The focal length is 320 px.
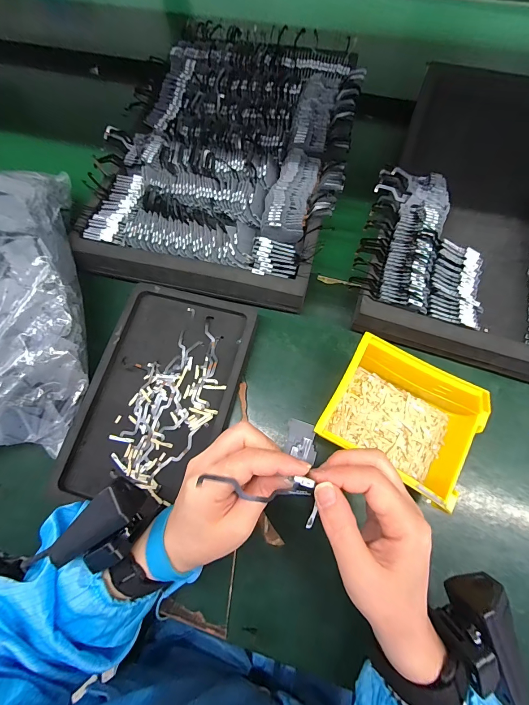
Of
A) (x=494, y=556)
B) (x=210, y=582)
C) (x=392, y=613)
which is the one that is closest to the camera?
(x=392, y=613)

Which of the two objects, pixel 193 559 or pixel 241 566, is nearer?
pixel 193 559

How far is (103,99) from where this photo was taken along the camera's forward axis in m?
0.978

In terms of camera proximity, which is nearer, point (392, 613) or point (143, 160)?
point (392, 613)

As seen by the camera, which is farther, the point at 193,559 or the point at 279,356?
the point at 279,356

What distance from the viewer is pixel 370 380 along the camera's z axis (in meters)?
0.354

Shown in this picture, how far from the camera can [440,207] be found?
376 mm

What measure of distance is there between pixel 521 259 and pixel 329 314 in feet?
0.776

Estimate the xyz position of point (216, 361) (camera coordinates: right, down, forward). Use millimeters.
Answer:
(-55, 11, 364)

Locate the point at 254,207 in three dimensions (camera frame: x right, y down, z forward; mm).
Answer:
(-12, -180, 395)

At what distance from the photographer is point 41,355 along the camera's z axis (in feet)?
1.081

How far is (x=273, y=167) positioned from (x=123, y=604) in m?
0.487

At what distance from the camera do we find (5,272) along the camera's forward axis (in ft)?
1.117

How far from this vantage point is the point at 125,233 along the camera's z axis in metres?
0.383

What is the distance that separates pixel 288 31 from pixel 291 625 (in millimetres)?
763

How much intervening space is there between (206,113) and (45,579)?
1.849 ft

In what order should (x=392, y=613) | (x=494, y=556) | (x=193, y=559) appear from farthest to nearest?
1. (x=494, y=556)
2. (x=193, y=559)
3. (x=392, y=613)

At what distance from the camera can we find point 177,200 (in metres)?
0.402

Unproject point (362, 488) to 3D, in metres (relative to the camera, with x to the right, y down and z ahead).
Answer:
(0.062, 0.086, 0.200)

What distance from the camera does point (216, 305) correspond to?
15.10 inches

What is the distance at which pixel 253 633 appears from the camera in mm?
292

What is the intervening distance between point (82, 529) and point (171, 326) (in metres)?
0.219

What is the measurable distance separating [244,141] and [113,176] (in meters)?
0.187
